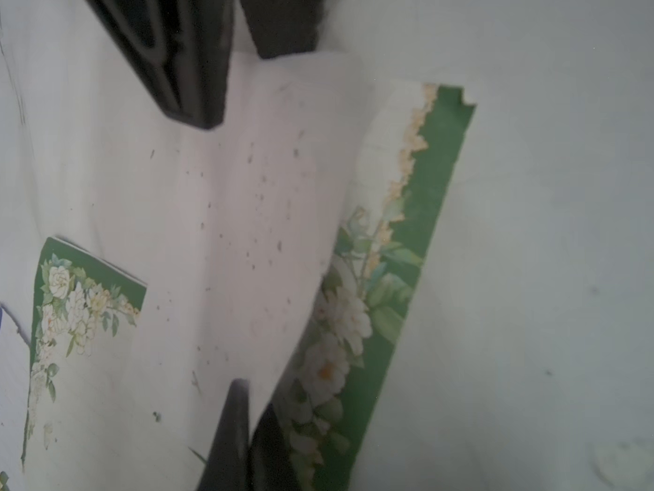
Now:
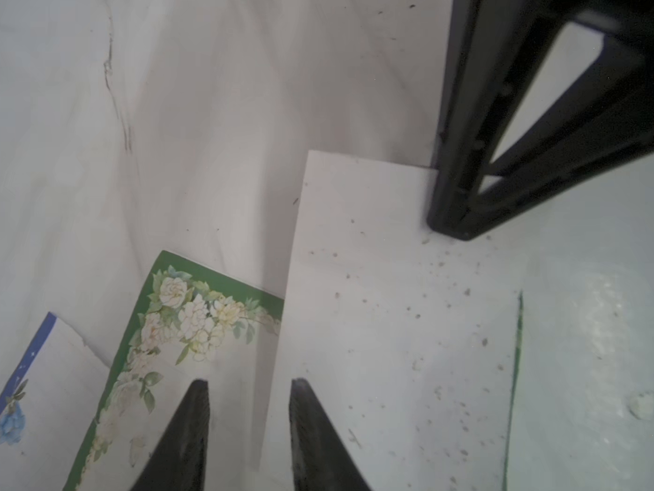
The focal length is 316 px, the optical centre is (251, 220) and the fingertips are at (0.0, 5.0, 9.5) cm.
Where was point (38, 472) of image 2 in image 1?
[10, 440]
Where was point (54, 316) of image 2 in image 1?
[2, 307]
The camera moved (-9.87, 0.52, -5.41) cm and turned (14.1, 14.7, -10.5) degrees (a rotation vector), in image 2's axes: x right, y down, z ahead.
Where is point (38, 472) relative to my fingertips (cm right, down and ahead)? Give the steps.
Match in image 1: (10, 440)
Lens distortion: small
Without the rotation = (10, 440) rotated by (-14.1, -14.7, 10.5) degrees = (-347, 612)
Disparity in x = -347 − 38 = -385 px
Pixels from centre = -347 − 251 = -598 px
Depth = (focal length × move right − pixels from centre × move ahead) ÷ disparity = (316 × (-9.87) − (-598) × (-5.41)) ÷ (-385) = (-3118.92 − 3235.18) ÷ (-385) = -6354.1 ÷ (-385) = 16.5 cm
Right of the camera ≈ -11.2 cm
Down from the camera ≈ 12.4 cm
Offset = (right, down, depth) − fingertips = (-11.2, 12.4, 16.5) − (0.0, 5.0, 9.5) = (-11.2, 7.4, 7.0) cm
Is that point where the fingertips would close? no
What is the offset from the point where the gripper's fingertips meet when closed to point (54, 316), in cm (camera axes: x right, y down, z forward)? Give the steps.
Match in image 1: (2, 307)
Lens distortion: small
Without the rotation = (2, 307) rotated by (-14.1, -14.7, 10.5) degrees = (-238, 365)
Disparity in x = -238 − 54 = -292 px
Pixels from centre = -238 − 251 = -489 px
Depth = (focal length × move right − pixels from centre × move ahead) ÷ disparity = (316 × (-9.87) − (-489) × (-5.41)) ÷ (-292) = (-3118.92 − 2645.49) ÷ (-292) = -5764.41 ÷ (-292) = 19.7 cm
Right of the camera ≈ -12.3 cm
Down from the camera ≈ 5.6 cm
Offset = (right, down, depth) − fingertips = (-12.3, 5.6, 19.7) − (0.0, 5.0, 9.5) = (-12.3, 0.6, 10.2) cm
Is that point where the fingertips would close? no
